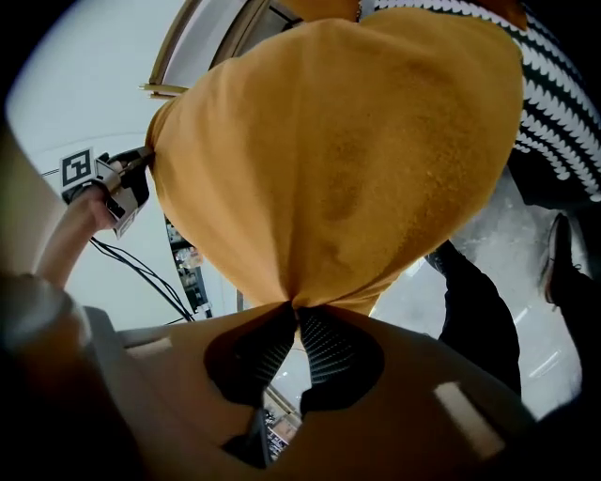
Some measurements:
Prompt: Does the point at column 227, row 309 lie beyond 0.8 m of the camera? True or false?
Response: True

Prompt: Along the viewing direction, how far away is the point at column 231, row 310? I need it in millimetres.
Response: About 1673 mm.

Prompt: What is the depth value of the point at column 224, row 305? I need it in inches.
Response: Somewhere near 60.9 in.

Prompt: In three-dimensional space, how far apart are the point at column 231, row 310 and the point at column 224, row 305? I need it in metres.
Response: Estimated: 0.181 m.

